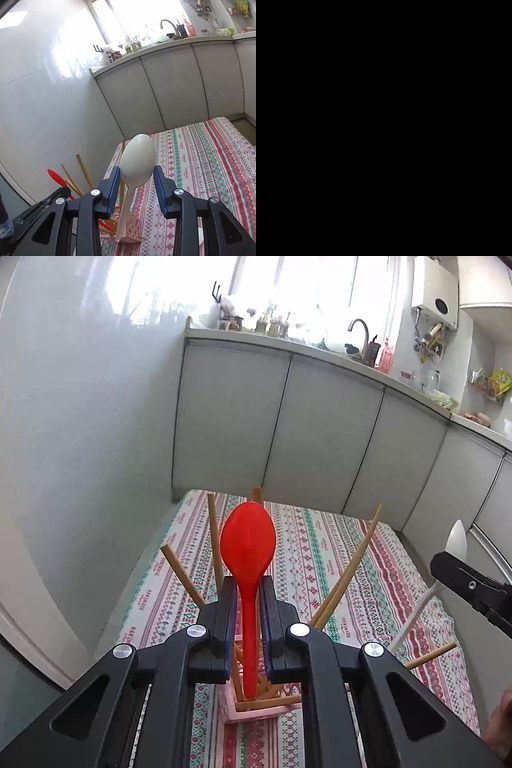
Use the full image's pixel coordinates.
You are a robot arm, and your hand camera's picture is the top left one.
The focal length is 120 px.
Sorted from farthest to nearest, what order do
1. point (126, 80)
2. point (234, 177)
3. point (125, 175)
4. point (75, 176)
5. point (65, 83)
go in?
point (126, 80) > point (65, 83) > point (75, 176) > point (234, 177) > point (125, 175)

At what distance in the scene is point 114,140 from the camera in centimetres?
101.9

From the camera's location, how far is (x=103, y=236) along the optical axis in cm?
16.0

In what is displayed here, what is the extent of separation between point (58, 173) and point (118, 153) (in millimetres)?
317

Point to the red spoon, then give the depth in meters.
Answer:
(57, 178), 0.170 meters

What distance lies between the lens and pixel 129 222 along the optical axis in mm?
200

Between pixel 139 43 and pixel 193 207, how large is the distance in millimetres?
1587

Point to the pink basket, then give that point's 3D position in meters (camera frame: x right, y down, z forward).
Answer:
(132,234), at (0.003, 0.221, 0.181)

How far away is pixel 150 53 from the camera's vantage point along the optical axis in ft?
2.49

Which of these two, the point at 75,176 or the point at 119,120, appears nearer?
the point at 75,176

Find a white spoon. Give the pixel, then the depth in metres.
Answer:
[137, 159], 0.109 metres

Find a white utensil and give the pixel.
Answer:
(200, 234)

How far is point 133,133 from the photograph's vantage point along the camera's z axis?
3.730 feet

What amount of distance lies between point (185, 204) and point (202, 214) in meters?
0.01

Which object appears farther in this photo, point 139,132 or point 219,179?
point 139,132

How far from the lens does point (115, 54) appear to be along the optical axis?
129.3 cm

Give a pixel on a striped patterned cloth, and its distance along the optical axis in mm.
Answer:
(215,157), 319 mm

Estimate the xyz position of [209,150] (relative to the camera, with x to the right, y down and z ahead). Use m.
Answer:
(0.291, 0.074, 0.357)

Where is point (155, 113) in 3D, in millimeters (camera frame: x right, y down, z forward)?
(229, -120, 985)

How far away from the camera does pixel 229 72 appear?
2.076 ft

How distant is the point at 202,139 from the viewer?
42.2cm

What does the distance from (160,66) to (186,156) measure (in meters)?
0.69
